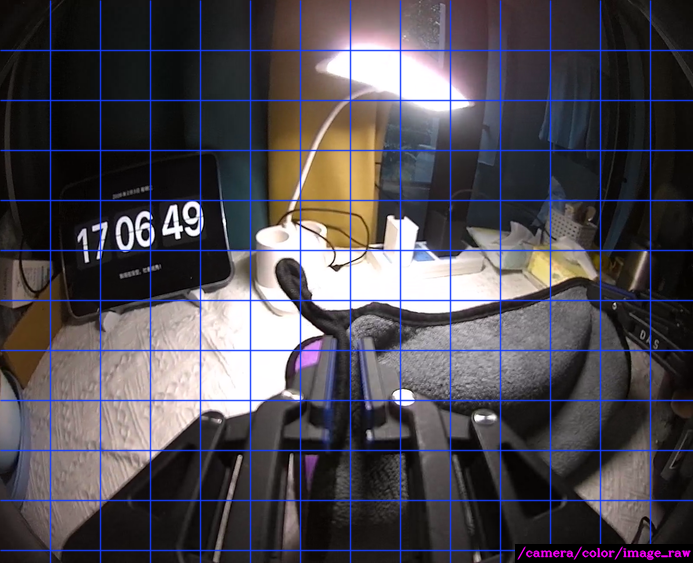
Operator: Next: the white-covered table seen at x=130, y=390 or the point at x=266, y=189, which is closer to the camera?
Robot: The white-covered table seen at x=130, y=390
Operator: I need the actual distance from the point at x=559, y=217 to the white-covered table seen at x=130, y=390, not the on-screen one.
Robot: 0.722 meters
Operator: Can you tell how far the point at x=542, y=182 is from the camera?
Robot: 1.519 meters
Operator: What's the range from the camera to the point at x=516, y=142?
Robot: 1.624 meters
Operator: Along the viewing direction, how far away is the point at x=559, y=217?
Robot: 0.400 meters
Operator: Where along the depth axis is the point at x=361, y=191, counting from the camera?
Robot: 0.347 meters
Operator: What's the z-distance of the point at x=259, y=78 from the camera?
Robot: 0.250 meters
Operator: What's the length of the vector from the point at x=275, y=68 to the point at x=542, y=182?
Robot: 2.117 meters
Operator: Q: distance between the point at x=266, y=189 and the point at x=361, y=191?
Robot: 0.136 meters
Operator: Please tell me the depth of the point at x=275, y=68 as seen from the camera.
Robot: 0.236 meters
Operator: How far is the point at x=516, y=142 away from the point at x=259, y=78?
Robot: 2.226 meters
